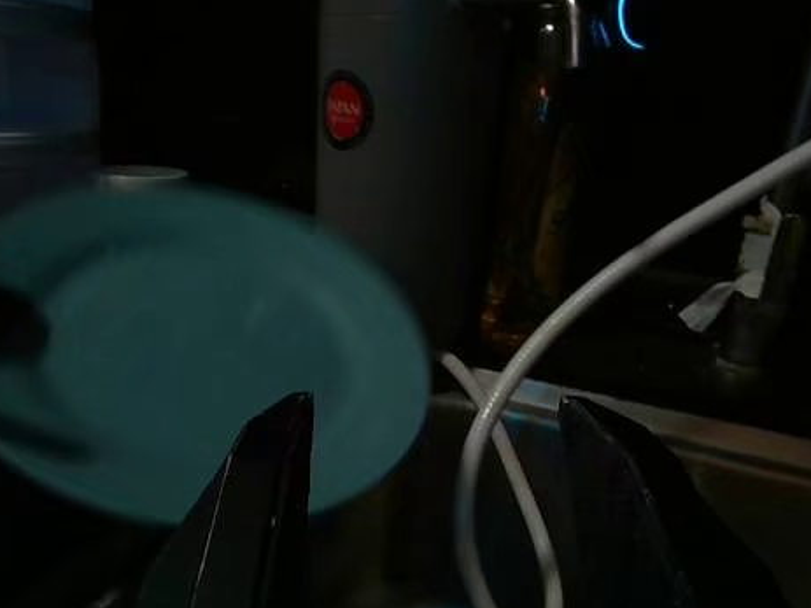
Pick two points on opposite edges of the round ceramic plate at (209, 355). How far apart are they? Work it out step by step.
Real size ≈ 16.9 cm
Endpoints: (10, 362), (425, 348)
Size in pixels = sqrt((425 - 10)^2 + (362 - 348)^2) = 415 px
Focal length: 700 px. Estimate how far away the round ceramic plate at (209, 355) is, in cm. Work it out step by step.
Distance from the camera = focal length * real size / size in pixels = 700 * 16.9 / 415 = 28.5 cm
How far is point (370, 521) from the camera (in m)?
0.474
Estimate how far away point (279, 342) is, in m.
0.318
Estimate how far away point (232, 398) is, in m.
0.292
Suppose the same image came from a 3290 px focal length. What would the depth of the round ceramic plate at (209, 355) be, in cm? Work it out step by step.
Distance from the camera = focal length * real size / size in pixels = 3290 * 16.9 / 415 = 134.0 cm
